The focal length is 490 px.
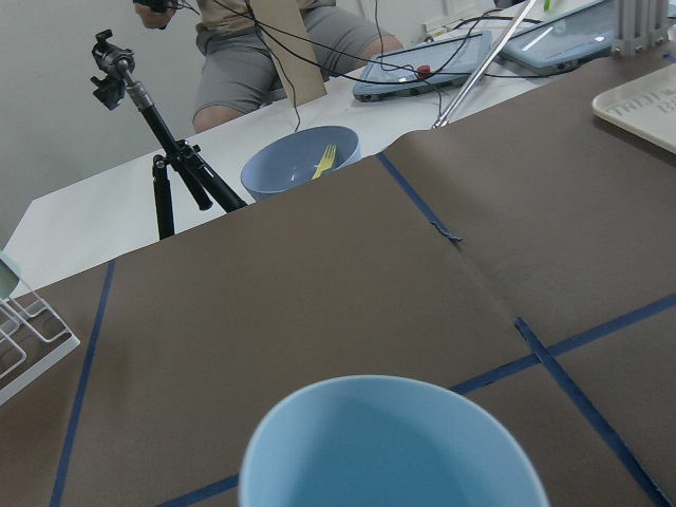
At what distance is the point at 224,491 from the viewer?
1.176ft

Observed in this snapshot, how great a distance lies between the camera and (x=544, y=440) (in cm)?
31.9

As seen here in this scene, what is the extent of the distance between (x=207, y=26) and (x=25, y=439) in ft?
4.574

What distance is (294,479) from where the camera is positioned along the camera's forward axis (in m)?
0.184

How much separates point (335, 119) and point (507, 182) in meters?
0.603

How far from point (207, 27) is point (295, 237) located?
122.1 cm

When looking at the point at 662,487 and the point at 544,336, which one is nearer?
the point at 662,487

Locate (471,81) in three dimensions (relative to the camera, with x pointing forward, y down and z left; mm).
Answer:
(931, -331, -252)

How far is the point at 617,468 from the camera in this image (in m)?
0.293

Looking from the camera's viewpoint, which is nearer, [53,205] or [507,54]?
[507,54]

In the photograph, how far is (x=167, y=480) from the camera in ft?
1.246

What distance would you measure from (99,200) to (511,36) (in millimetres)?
991

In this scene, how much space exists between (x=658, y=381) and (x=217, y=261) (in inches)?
17.98

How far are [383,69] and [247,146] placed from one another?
0.363m

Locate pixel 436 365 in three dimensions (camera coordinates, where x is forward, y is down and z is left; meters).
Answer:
(0.387, 0.086, -0.077)

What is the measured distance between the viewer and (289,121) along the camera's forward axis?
1.145m

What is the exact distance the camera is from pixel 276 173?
824 mm

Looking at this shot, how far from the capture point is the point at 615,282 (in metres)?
0.399

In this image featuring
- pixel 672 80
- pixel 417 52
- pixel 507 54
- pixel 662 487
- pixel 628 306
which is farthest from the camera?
pixel 417 52

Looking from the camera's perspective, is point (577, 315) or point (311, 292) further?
point (311, 292)

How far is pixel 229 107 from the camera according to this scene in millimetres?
1333

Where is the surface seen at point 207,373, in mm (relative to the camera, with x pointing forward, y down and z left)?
(456, 109, 122)

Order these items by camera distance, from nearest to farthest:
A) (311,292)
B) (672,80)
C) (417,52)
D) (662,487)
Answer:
1. (662,487)
2. (311,292)
3. (672,80)
4. (417,52)
